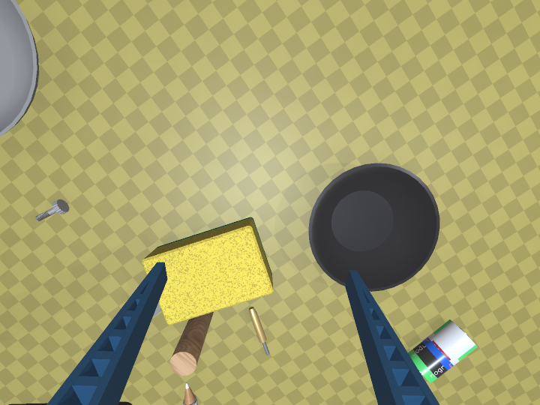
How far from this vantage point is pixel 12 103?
10.81 inches

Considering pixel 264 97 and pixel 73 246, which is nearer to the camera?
pixel 264 97

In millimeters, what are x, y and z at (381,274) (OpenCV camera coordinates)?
(111, 71, 290)

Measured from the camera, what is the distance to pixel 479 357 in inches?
13.12

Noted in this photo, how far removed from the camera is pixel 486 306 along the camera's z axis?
0.323 m

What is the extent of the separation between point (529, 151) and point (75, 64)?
0.455m

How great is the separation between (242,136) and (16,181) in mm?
231

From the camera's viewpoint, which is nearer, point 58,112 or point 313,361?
point 58,112

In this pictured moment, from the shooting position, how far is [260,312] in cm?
31.9

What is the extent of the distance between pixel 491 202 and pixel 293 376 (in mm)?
286

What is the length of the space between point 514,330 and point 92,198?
1.577 feet

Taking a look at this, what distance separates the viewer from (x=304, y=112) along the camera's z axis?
286mm

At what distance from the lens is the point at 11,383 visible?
327 millimetres

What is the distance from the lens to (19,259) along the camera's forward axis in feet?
0.996

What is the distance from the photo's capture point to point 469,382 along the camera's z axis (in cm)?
33.8

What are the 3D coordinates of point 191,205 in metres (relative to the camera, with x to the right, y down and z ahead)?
(-0.080, 0.003, 0.298)
